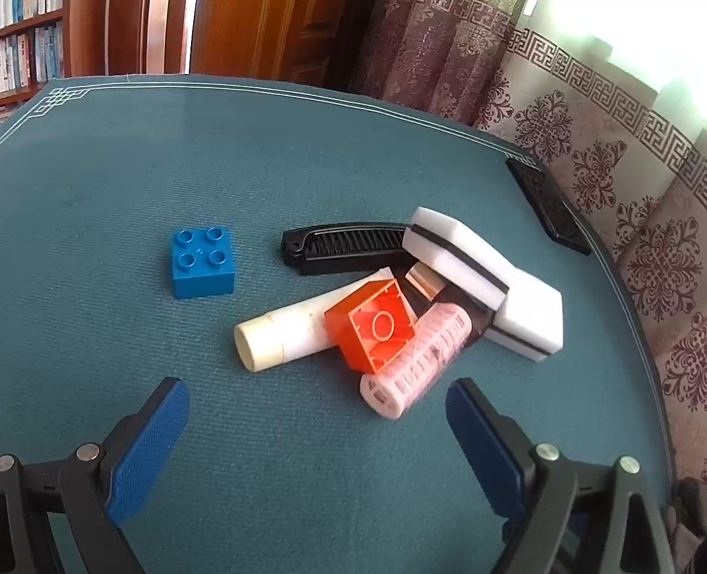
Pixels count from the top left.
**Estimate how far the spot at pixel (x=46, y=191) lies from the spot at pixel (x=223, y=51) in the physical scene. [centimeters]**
37.5 centimeters

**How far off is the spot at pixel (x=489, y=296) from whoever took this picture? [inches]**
7.2 inches

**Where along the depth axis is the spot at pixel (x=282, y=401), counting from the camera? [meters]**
0.147 meters

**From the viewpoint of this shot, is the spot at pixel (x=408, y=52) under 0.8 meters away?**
yes

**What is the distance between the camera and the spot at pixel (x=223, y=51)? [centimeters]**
39.9 centimeters

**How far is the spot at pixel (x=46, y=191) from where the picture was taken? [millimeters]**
168 millimeters

